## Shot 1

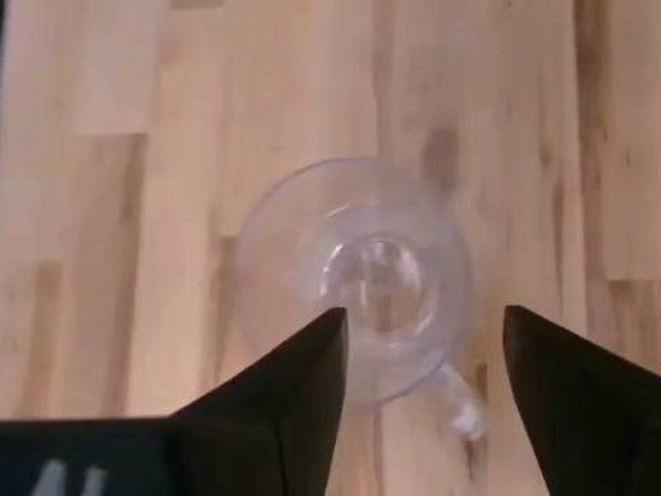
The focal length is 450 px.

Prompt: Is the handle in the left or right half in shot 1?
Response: right

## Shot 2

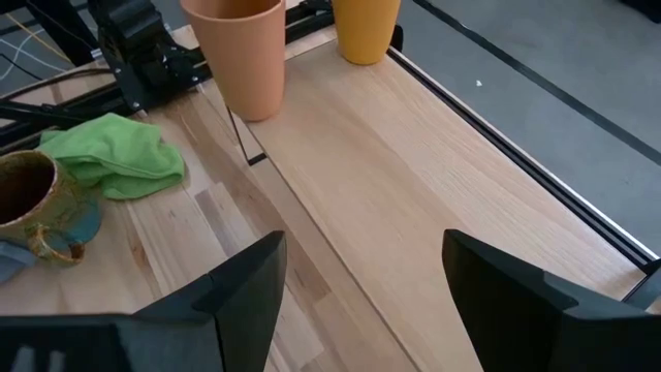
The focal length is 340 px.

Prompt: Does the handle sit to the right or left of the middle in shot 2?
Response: left

